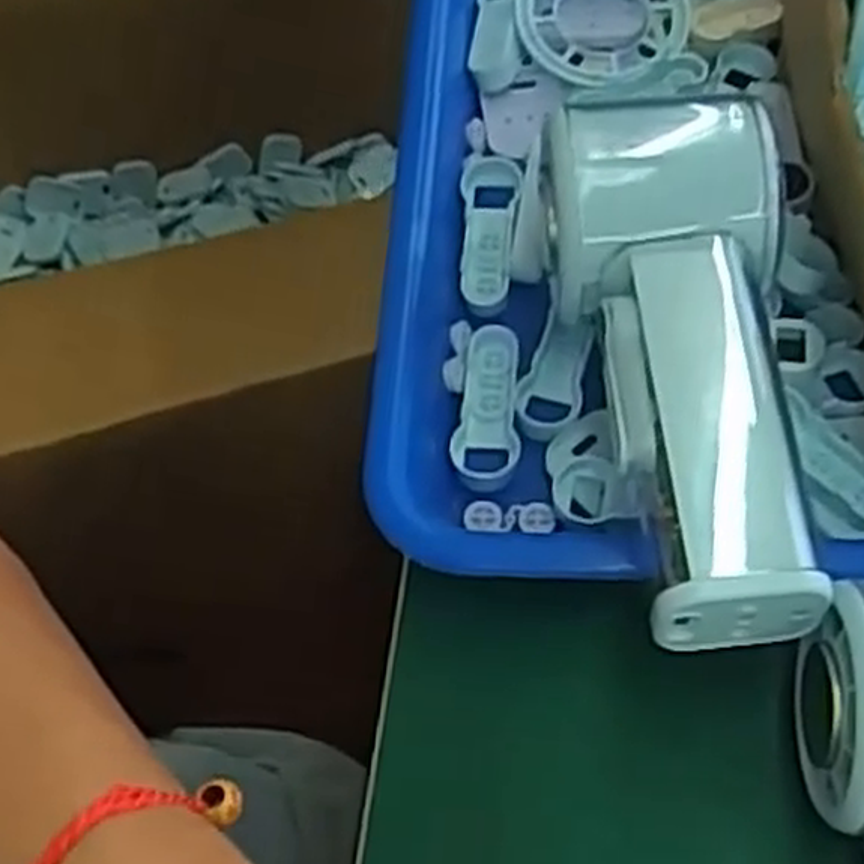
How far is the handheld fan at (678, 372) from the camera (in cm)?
31.2
